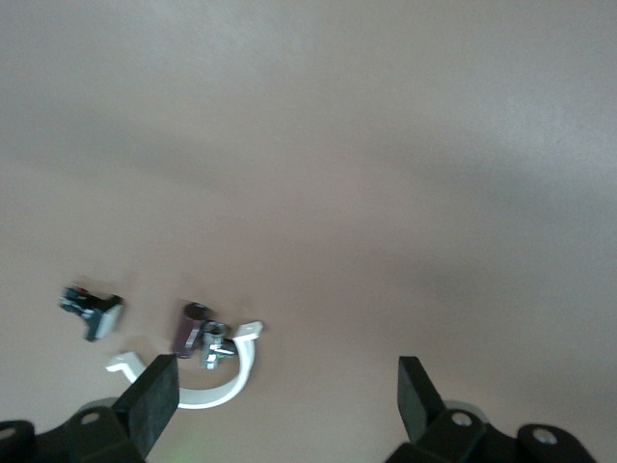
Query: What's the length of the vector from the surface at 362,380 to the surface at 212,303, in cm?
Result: Looks like 20.3 centimetres.
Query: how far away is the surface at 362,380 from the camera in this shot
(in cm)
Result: I'd estimate 45.2 centimetres.
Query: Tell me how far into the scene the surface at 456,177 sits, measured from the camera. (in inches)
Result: About 14.0 inches.
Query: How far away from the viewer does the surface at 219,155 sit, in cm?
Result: About 36.2 centimetres.
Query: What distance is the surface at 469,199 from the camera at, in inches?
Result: 14.2 inches.
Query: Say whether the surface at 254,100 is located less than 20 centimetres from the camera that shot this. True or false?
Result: false
